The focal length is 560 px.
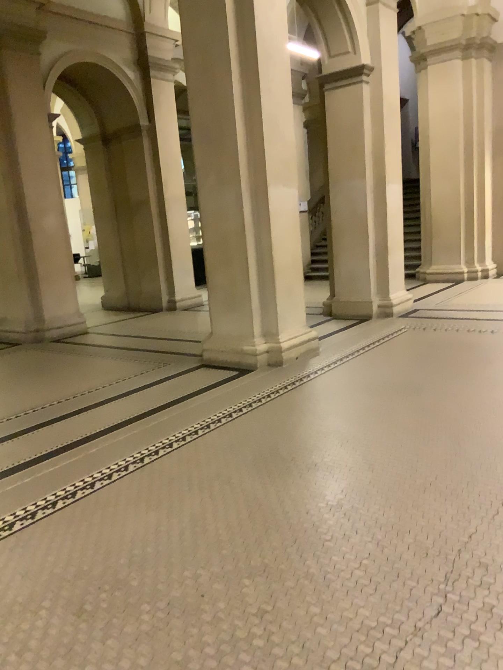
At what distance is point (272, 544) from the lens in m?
2.44

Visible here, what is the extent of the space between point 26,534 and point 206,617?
116 cm

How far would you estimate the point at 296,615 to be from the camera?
199cm

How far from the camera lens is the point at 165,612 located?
207 centimetres

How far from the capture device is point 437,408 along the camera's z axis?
155 inches

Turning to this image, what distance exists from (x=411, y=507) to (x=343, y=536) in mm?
404

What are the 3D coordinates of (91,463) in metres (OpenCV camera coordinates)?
(-1.00, 0.85, 3.50)

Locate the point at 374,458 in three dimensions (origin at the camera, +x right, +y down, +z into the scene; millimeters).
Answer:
(716, 752, 3217)

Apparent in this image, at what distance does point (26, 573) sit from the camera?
93.7 inches

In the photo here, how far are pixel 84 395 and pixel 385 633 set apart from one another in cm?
369

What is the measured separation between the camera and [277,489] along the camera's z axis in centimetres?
294

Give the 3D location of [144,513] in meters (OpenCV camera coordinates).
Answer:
(-0.54, 0.94, 2.82)

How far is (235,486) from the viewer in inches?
119

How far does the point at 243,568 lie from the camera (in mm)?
2291

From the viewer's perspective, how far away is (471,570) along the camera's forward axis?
7.04 feet

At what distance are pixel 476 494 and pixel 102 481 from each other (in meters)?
2.03
